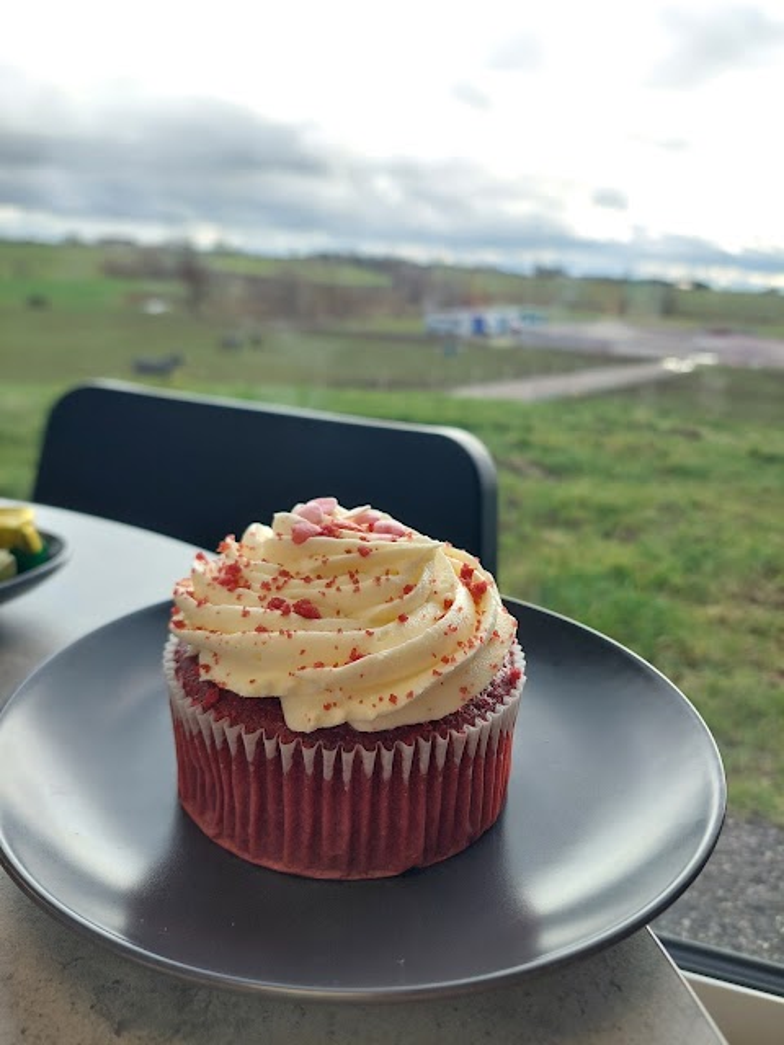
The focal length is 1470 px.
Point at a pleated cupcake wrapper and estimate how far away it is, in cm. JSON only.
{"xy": [338, 791], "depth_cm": 30.4}
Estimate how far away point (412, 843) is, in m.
0.299
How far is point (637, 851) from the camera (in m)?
0.289
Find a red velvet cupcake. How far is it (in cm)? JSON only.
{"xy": [342, 694], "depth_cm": 30.1}
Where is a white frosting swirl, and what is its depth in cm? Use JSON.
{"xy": [345, 619], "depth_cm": 31.2}
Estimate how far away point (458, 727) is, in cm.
30.9
